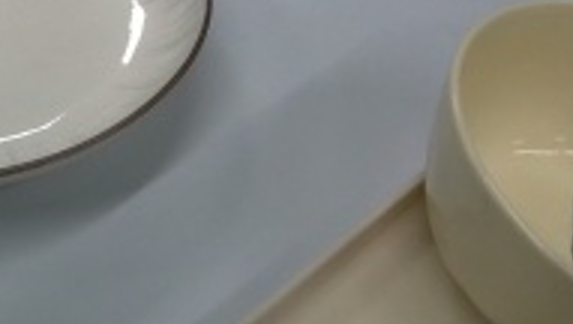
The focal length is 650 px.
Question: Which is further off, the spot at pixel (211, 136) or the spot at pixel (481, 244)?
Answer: The spot at pixel (211, 136) is farther.

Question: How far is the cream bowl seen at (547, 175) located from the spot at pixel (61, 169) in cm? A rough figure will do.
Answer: They're about 18 cm apart.

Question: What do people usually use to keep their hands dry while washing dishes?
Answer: People usually wear rubber gloves.

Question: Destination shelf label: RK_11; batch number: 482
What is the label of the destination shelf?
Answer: The destination shelf label is RK_11.

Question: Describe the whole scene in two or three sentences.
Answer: A glossy white dish with a dark rim is cut off at the top left, resting on a plain blue-grey surface. At the right, a cream bowl is partly in view, by a flat beige item with a raised edge at the bottom. No gripper fingers can be seen.

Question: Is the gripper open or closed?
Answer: I can't tell, because no gripper is visible in the photo.

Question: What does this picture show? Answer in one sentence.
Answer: It shows part of a white plate with a dark rim and part of a cream bowl, with a blue-grey surface between them.

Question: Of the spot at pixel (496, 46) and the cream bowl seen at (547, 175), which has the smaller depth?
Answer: Pretty sure it's the spot at pixel (496, 46).

